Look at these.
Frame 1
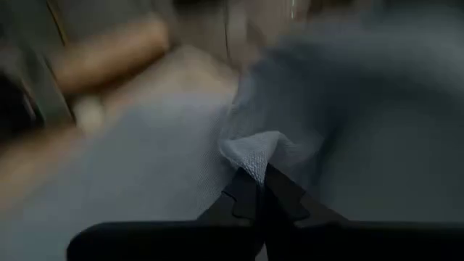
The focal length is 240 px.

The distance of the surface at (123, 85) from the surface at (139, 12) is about 180 cm.
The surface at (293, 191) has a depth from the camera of 8 cm.
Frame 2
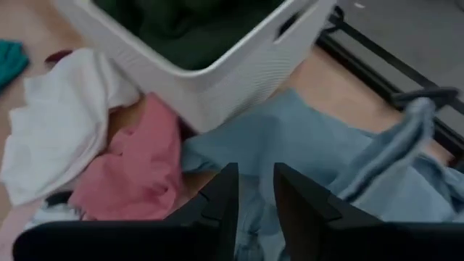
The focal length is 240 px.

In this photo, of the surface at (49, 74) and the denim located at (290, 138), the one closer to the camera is the denim located at (290, 138).
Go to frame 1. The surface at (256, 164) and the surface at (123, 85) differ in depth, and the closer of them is the surface at (256, 164).
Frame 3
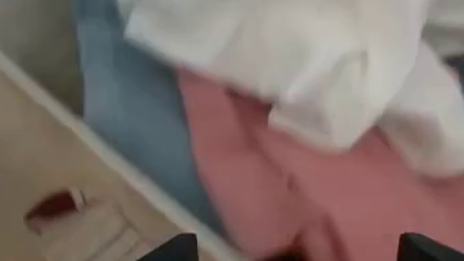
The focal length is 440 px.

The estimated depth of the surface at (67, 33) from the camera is 32 cm.
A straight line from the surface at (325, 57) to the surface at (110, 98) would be 11 cm long.
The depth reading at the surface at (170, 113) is 22 cm.
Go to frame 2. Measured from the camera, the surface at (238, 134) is 27 cm away.
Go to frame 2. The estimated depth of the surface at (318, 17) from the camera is 28 cm.
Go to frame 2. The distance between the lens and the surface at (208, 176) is 34 cm.
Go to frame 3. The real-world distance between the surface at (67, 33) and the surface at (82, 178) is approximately 19 cm.
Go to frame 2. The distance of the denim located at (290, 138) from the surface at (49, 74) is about 39 cm.
